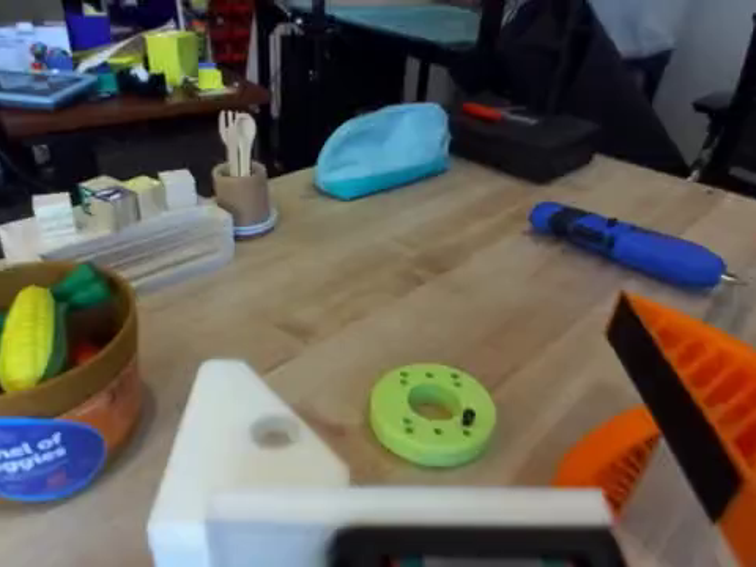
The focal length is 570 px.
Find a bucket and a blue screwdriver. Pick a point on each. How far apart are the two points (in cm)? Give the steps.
Bucket: pixel (22, 446), depth ~ 30.0 cm
Blue screwdriver: pixel (659, 254), depth ~ 58.6 cm
Gap across the image ~ 50.4 cm
Depth gap = 58.6 - 30.0 = 28.6 cm
Total distance = sqrt(gap across the image**2 + depth gap**2) = sqrt(50.4**2 + 28.6**2) = 57.9 cm
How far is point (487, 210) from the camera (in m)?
0.740
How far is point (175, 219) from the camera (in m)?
0.564
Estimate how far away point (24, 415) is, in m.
0.290
